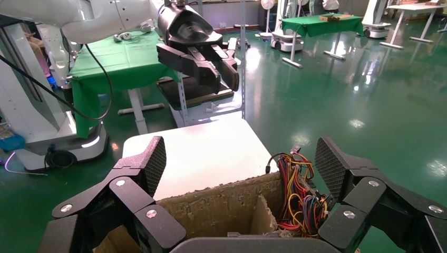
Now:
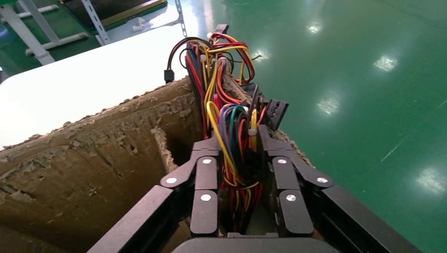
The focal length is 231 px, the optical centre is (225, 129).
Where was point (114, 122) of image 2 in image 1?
[241, 187]
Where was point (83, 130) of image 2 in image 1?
[227, 189]
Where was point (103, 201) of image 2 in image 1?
[213, 231]
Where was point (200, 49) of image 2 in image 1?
[287, 159]
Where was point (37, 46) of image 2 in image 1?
[140, 114]
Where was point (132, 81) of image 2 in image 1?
[212, 155]
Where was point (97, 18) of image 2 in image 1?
[184, 101]
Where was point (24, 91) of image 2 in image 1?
[139, 149]
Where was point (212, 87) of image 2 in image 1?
[292, 180]
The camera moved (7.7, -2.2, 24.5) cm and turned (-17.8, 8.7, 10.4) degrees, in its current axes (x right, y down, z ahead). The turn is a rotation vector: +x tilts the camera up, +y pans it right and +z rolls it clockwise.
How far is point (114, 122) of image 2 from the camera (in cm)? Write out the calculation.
Same point in image 1: (241, 187)
Lens distortion: small
Without the rotation = (241, 187) rotated by (17.8, -8.7, -10.4) degrees = (209, 114)
Disparity in x = 209 - 114 = 95 px
Pixels from centre = 209 - 225 = -16 px
Depth = (focal length × move right - pixels from centre × move ahead) / disparity = (231 × 7.7 - (-16) × 24.5) / 95 = (1778.7 - (-392)) / 95 = 2170.7 / 95 = 22.8 cm
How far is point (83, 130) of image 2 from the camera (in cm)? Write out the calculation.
Same point in image 1: (227, 189)
Lens distortion: small
Without the rotation = (227, 189) rotated by (17.8, -8.7, -10.4) degrees = (196, 118)
Disparity in x = 196 - 83 = 113 px
Pixels from centre = 196 - 225 = -29 px
Depth = (focal length × move right - pixels from centre × move ahead) / disparity = (231 × 7.7 - (-29) × 24.5) / 113 = (1778.7 - (-710.5)) / 113 = 2489.2 / 113 = 22.0 cm
